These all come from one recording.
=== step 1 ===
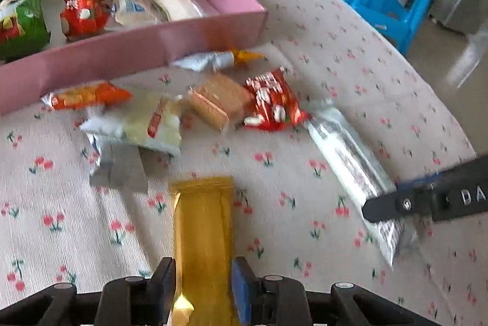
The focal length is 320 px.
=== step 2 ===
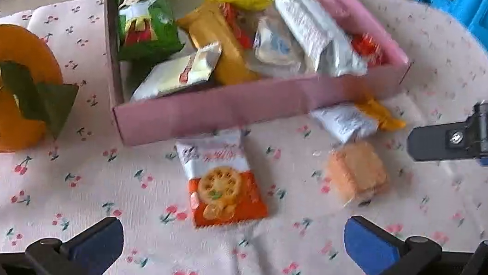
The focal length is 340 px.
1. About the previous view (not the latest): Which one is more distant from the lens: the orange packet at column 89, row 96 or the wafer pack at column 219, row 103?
The wafer pack
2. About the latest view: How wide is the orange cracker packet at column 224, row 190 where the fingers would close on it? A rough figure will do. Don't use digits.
Four centimetres
